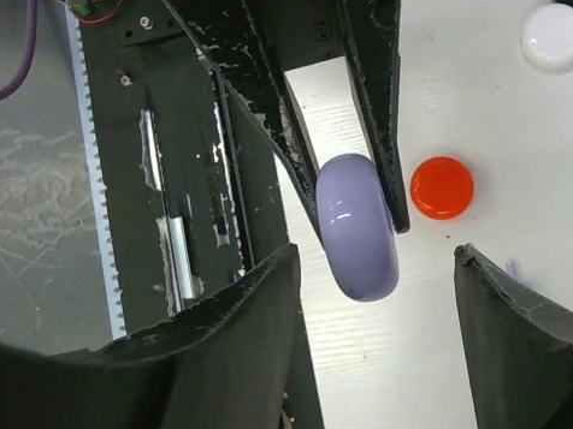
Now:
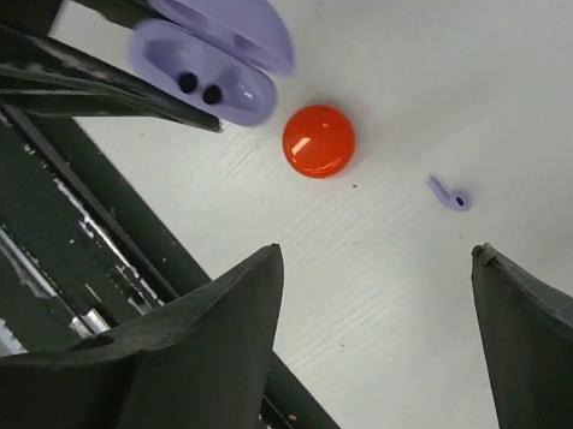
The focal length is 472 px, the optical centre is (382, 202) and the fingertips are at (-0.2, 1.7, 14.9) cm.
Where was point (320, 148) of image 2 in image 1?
[439, 193]
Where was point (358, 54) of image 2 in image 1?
[505, 139]
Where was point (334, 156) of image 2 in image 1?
[446, 206]
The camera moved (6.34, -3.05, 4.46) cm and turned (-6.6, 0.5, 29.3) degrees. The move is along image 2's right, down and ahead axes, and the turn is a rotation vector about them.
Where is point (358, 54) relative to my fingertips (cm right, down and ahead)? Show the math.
Match in image 1: (505, 139)
Lens distortion: small
Without the rotation = (505, 139) rotated by (6.6, -0.5, -29.3) degrees = (443, 32)
Disparity in x = 443 - 358 = 85 px
Pixels from centre = 443 - 382 = 61 px
Depth = (focal length * move right - pixels from centre * move ahead) / disparity = (472 * 6.34 - 61 * 4.46) / 85 = (2992.48 - 272.06) / 85 = 2720.42 / 85 = 32.0 cm
Right of the camera = (x - centre x) * depth / focal length = (358 - 382) * 32.0 / 472 = -1.6 cm
Down from the camera = (y - centre y) * depth / focal length = (54 - 202) * 32.0 / 472 = -10.0 cm
From the fingertips = (right, down, depth) - fingertips = (-1.6, -10.0, 32.0) - (-0.2, 1.7, 14.9) = (-1.4, -11.7, 17.1) cm
Between the fingers? no
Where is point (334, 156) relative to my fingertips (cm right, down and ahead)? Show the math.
Match in image 1: (446, 206)
Lens distortion: small
Without the rotation = (446, 206) rotated by (6.6, -0.5, -29.3) degrees = (423, 123)
Disparity in x = 423 - 334 = 89 px
Pixels from centre = 423 - 382 = 41 px
Depth = (focal length * move right - pixels from centre * move ahead) / disparity = (472 * 6.34 - 41 * 4.46) / 89 = (2992.48 - 182.86) / 89 = 2809.62 / 89 = 31.6 cm
Right of the camera = (x - centre x) * depth / focal length = (334 - 382) * 31.6 / 472 = -3.2 cm
Down from the camera = (y - centre y) * depth / focal length = (156 - 202) * 31.6 / 472 = -3.1 cm
From the fingertips = (right, down, depth) - fingertips = (-3.2, -3.1, 31.6) - (-0.2, 1.7, 14.9) = (-3.0, -4.8, 16.7) cm
Between the fingers? no
